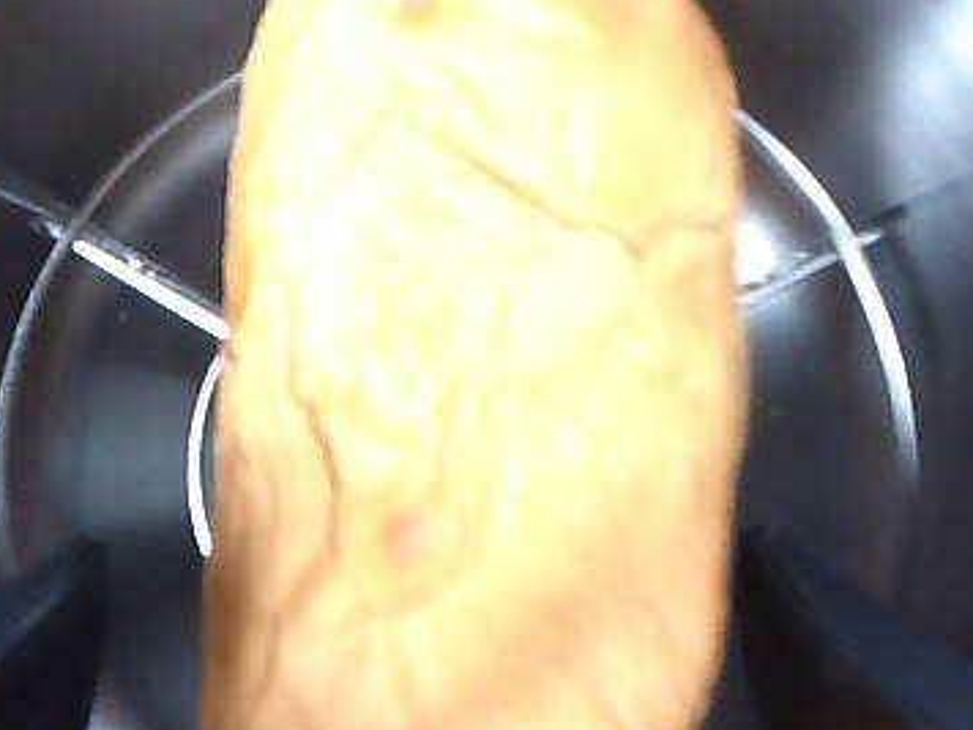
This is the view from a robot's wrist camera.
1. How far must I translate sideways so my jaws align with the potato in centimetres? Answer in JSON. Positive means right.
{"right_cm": 0.3}
